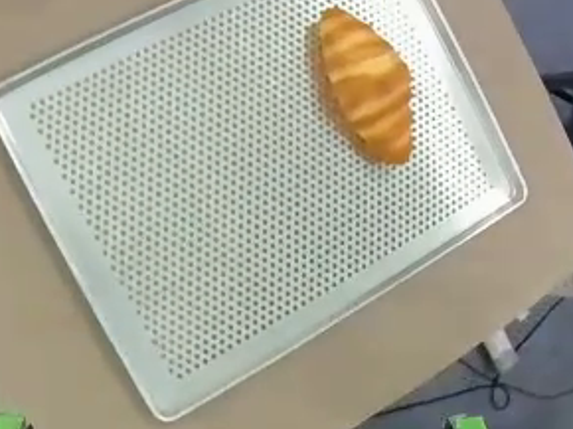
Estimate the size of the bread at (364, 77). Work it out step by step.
True size ~ 11.6 cm
Edge pixels: (362, 23), (368, 157)
Size in pixels = sqrt((368 - 362)**2 + (157 - 23)**2) = 134 px
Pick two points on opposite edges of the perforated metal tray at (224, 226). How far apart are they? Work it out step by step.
True size ~ 30.7 cm
Edge pixels: (180, 0), (349, 313)
Size in pixels = sqrt((349 - 180)**2 + (313 - 0)**2) = 356 px
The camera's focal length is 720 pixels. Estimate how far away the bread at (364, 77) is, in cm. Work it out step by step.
Distance from the camera = focal length * true size / size in pixels = 720 * 11.6 / 134 = 62.3 cm
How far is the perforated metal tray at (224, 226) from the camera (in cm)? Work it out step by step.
Distance from the camera = focal length * true size / size in pixels = 720 * 30.7 / 356 = 62.1 cm
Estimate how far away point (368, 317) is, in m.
0.63
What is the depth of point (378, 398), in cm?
62.8
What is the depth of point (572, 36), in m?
1.73
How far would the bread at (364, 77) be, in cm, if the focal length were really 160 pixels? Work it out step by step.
Distance from the camera = focal length * true size / size in pixels = 160 * 11.6 / 134 = 13.9 cm
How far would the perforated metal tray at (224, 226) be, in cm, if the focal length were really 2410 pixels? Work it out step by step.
Distance from the camera = focal length * true size / size in pixels = 2410 * 30.7 / 356 = 207.8 cm
